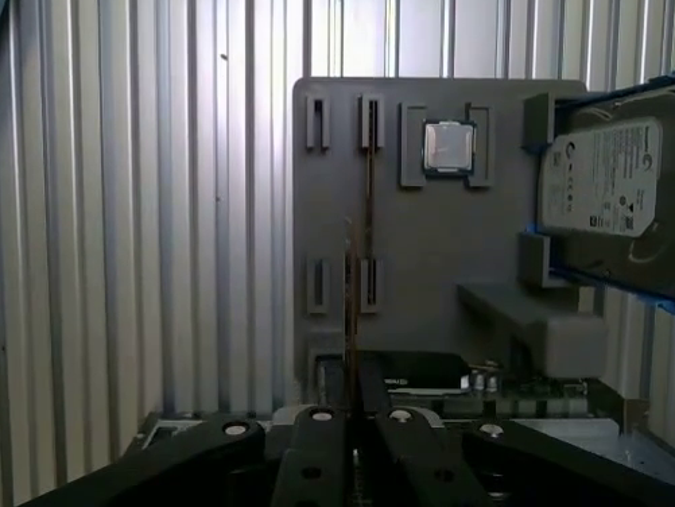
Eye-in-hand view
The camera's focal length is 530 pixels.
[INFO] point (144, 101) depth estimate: 35.5 cm
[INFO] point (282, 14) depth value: 35.6 cm
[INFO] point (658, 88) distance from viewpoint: 26.2 cm
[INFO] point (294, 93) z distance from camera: 35.8 cm
